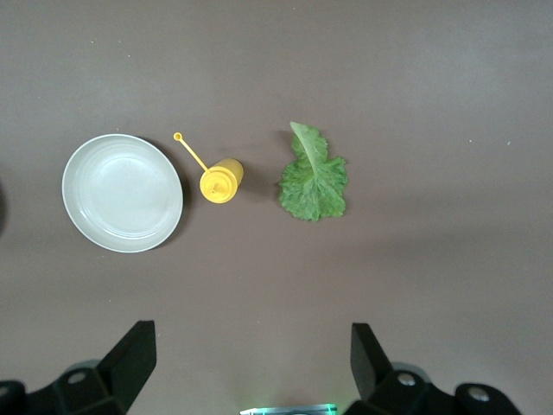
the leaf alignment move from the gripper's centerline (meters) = right by 0.07 / up by 0.06
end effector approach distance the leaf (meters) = 0.39
